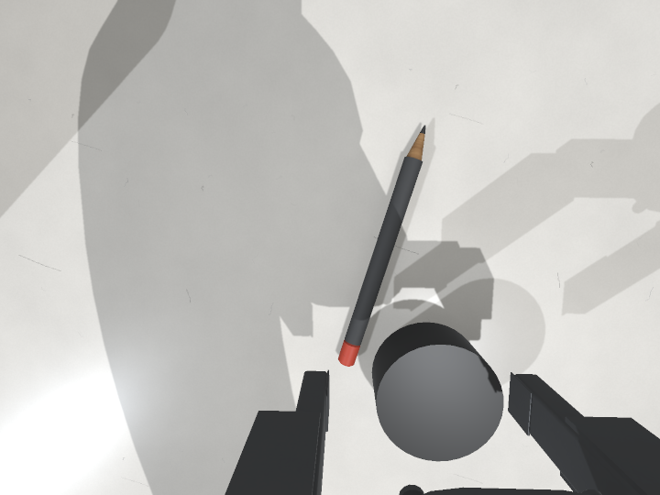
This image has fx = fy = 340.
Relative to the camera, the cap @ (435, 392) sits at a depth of 145 millimeters.
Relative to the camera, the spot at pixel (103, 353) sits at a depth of 180 millimeters.
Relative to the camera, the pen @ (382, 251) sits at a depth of 156 millimeters.
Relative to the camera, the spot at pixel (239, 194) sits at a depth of 165 millimeters.
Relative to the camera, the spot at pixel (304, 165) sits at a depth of 162 millimeters.
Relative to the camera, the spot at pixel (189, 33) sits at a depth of 156 millimeters.
